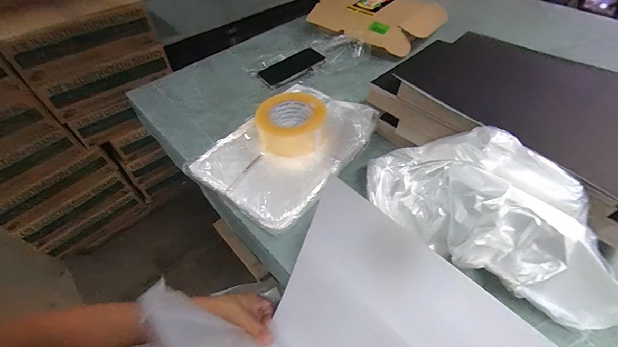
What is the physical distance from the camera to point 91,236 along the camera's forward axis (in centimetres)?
145.2

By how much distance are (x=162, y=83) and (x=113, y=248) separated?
1167 mm

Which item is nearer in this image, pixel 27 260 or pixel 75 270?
pixel 27 260

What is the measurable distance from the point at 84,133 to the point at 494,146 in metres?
1.403

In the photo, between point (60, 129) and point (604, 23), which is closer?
point (604, 23)

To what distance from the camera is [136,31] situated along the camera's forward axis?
111.1 cm

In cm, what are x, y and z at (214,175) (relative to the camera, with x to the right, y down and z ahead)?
(-17.7, 0.3, 54.9)

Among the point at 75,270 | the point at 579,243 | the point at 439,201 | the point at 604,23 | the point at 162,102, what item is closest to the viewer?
the point at 579,243

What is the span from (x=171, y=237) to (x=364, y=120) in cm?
149.5

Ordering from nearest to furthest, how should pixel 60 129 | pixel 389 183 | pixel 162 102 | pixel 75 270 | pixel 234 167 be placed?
pixel 389 183 → pixel 234 167 → pixel 162 102 → pixel 60 129 → pixel 75 270

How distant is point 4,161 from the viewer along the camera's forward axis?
104.0cm

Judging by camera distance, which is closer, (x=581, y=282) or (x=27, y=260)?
(x=581, y=282)

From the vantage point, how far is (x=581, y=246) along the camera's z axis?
1.071 feet

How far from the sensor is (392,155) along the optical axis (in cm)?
49.6

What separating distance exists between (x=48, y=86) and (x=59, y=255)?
0.831m

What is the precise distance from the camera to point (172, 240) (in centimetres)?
169.9

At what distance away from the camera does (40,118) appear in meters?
1.076

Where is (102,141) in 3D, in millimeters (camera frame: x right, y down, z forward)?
(-879, -138, 1250)

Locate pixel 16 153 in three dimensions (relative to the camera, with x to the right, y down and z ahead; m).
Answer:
(-1.053, -0.073, 1.058)

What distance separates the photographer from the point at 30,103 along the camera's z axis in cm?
105.6

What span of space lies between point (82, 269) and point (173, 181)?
2.178ft

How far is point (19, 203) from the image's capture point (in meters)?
1.164

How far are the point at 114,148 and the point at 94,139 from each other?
3.43 inches
